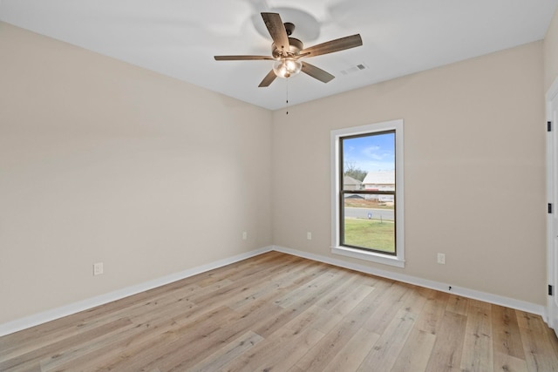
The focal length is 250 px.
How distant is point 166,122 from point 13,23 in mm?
1529

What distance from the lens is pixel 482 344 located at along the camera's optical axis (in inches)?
81.0

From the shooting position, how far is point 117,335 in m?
2.20

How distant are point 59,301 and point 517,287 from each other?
184 inches

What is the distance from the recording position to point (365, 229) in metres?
3.99

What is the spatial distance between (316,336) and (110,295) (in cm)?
232

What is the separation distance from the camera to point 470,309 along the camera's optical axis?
2598mm

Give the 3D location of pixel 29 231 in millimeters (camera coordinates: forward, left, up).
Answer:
(2330, 2340, -425)

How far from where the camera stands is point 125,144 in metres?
2.94

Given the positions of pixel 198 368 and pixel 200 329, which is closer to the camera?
pixel 198 368

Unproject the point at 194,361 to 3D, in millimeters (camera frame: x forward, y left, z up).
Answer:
(1899, 643, -1338)

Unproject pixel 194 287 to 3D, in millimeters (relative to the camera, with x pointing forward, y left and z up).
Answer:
(3199, 1082, -1301)

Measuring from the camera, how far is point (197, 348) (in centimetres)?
204

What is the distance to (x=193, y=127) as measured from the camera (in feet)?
11.9

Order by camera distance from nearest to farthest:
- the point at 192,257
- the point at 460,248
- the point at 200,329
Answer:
1. the point at 200,329
2. the point at 460,248
3. the point at 192,257

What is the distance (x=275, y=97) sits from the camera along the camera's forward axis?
13.5ft

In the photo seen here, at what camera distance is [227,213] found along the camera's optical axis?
4102 millimetres

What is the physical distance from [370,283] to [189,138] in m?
3.20

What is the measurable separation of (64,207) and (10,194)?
0.40 metres

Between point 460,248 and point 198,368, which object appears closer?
point 198,368

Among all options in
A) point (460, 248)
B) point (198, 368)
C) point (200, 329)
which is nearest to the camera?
point (198, 368)

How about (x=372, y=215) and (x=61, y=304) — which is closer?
(x=61, y=304)

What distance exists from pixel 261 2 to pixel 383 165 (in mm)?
2727
